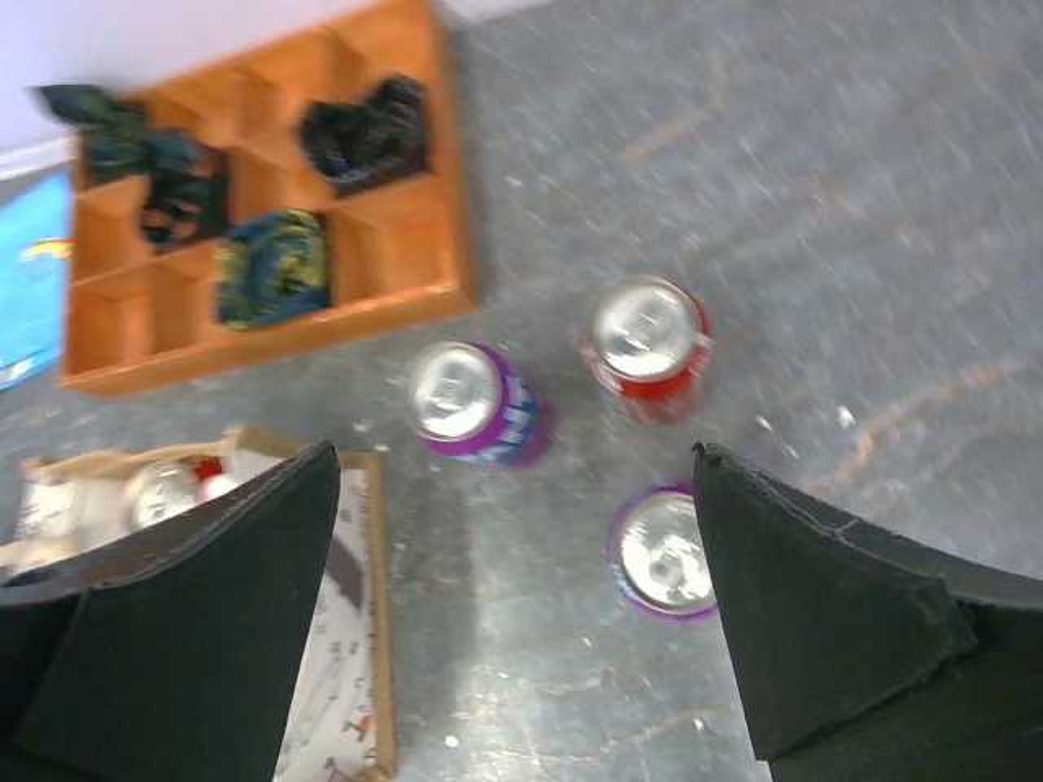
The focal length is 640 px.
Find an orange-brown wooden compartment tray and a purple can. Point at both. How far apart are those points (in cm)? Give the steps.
Orange-brown wooden compartment tray: at (127, 310), depth ~ 55.8 cm
Purple can: at (473, 411), depth ~ 33.4 cm
Difference in the image plane ~ 33.4 cm
Depth difference = 55.8 - 33.4 = 22.4 cm
Straight-line distance = sqrt(difference in the image plane**2 + depth difference**2) = sqrt(33.4**2 + 22.4**2) = 40.2 cm
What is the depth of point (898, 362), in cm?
38.7
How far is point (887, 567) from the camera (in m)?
0.078
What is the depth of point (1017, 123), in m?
0.399
